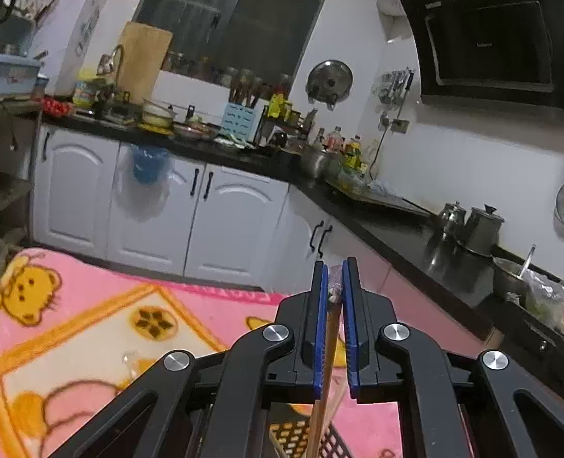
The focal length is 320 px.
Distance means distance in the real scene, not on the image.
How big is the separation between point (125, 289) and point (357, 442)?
0.488 meters

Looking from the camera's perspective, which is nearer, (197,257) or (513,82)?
(513,82)

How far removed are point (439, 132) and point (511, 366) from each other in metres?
1.555

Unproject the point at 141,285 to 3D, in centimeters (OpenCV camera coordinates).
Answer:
(-28.9, 11.9, 59.7)

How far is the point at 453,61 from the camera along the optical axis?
1.090m

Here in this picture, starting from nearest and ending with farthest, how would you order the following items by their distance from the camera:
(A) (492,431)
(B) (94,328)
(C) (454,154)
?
1. (A) (492,431)
2. (B) (94,328)
3. (C) (454,154)

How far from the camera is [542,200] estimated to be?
0.824m

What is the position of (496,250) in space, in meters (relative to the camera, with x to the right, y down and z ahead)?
(0.784, 0.099, 0.976)

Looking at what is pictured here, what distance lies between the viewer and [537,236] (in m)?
0.833

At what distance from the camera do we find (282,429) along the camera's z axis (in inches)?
10.66

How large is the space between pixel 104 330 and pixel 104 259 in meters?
1.115

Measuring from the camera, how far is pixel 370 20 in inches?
69.84

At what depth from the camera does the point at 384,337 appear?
7.8cm

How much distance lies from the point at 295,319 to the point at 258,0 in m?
2.186

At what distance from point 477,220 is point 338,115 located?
1293 millimetres

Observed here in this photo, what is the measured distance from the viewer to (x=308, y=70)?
1.820m

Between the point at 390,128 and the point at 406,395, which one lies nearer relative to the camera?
the point at 406,395

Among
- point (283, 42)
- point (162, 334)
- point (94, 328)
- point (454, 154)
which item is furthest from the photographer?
point (283, 42)

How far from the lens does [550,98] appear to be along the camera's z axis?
2.318 ft

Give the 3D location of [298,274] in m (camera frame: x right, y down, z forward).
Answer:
(0.066, 0.185, 1.277)

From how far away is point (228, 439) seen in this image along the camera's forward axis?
0.048 m

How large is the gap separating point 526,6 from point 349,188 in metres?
0.980

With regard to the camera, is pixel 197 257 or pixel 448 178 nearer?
pixel 448 178
